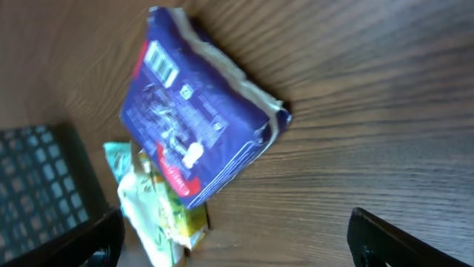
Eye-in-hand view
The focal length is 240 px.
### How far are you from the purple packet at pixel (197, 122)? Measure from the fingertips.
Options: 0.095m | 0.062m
0.095m

